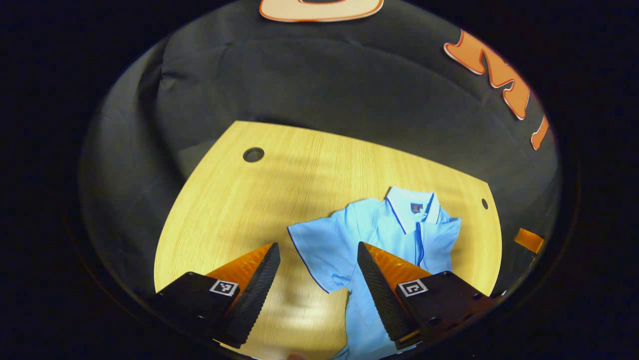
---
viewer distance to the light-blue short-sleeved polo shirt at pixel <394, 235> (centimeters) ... 30
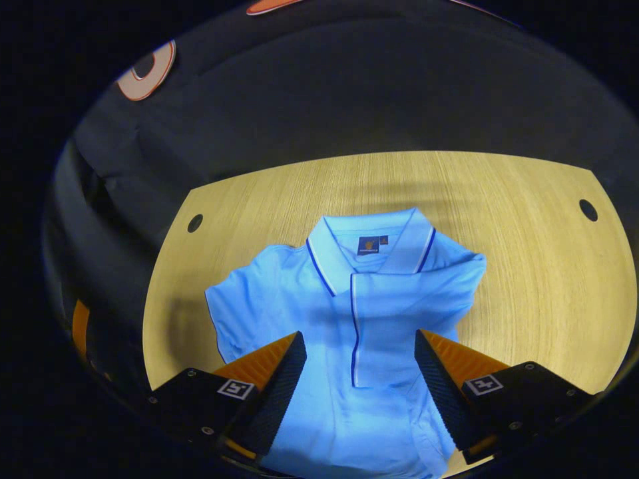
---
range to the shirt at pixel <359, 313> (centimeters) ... 22
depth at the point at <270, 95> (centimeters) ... 26
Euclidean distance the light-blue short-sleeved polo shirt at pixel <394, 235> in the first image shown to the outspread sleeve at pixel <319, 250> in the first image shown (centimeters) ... 17
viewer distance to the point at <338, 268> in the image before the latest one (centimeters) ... 25
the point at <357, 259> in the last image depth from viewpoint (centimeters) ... 27
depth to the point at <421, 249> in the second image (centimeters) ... 24
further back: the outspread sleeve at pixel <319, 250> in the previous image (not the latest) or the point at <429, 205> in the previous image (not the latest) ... point at <429, 205> in the previous image (not the latest)
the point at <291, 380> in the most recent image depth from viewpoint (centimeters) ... 10
